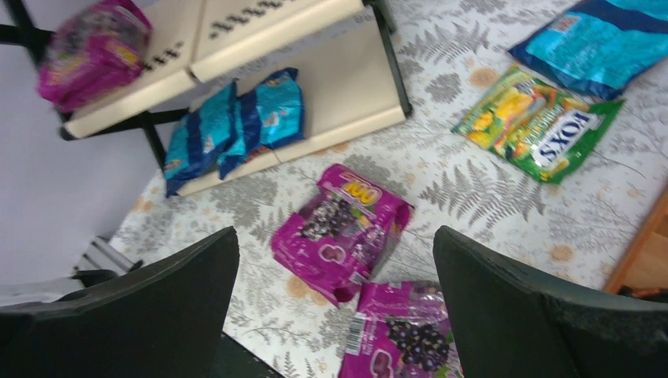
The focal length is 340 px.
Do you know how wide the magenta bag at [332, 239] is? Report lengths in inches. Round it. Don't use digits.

six inches

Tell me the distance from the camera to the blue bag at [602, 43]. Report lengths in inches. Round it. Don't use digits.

seventeen inches

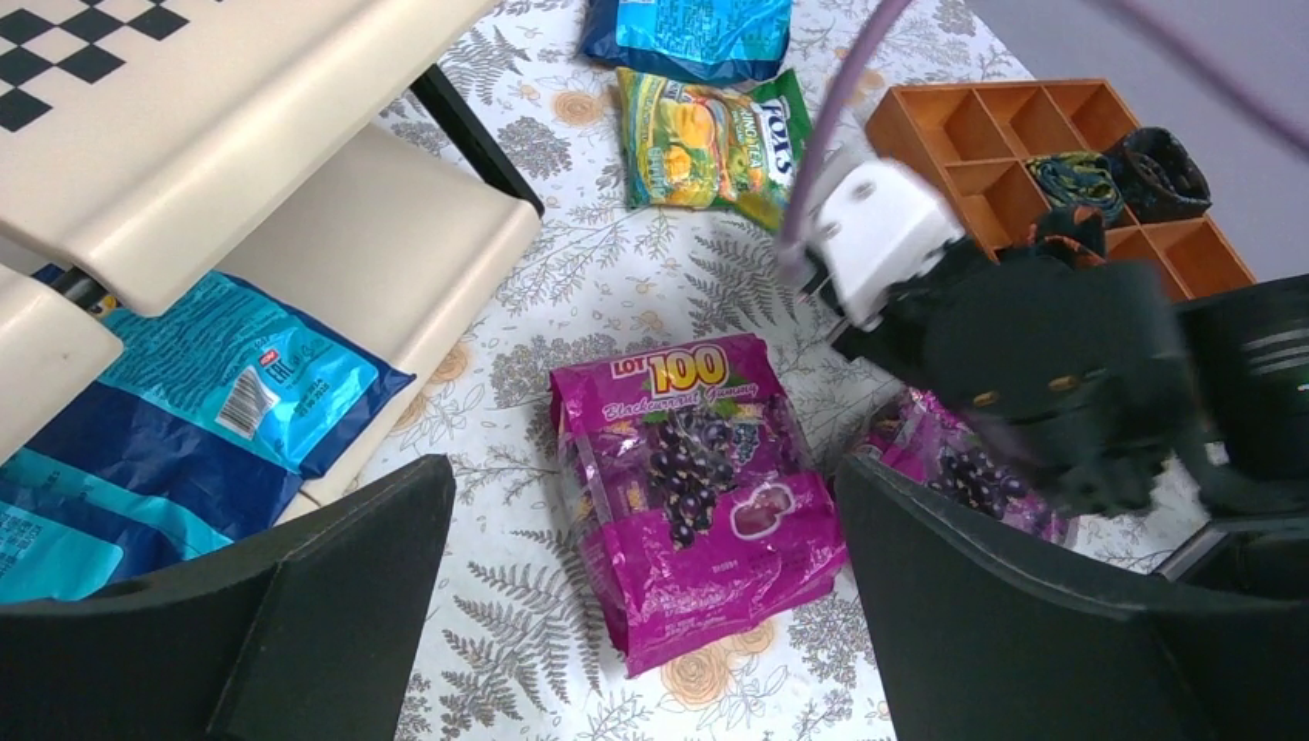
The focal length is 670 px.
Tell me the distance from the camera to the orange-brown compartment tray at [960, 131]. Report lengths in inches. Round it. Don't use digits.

twenty-four inches

